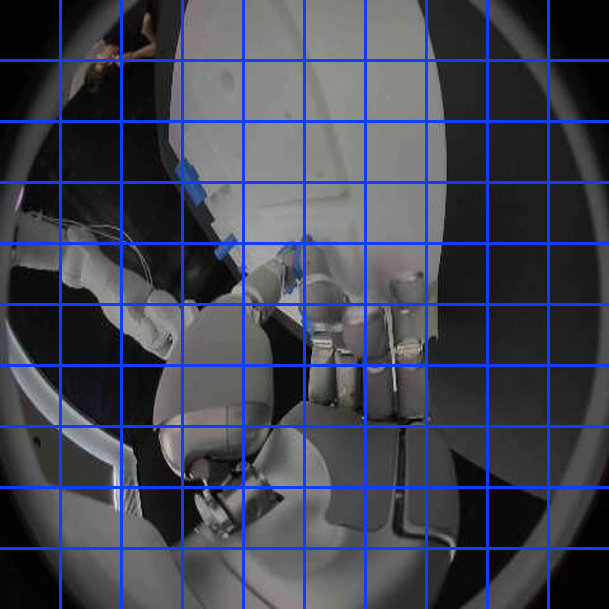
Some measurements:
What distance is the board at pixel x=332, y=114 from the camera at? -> 0.064 meters
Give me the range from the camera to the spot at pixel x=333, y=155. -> 0.074 meters
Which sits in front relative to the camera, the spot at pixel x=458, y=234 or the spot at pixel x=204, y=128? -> the spot at pixel x=458, y=234
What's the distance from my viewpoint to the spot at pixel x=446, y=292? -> 0.090 meters
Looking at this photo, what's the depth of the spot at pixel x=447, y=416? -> 0.182 meters
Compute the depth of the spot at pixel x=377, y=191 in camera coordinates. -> 0.077 meters
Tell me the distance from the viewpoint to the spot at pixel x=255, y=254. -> 0.252 meters
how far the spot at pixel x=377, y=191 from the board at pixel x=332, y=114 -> 0.038 meters
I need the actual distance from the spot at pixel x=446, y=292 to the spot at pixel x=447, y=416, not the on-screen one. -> 0.200 meters
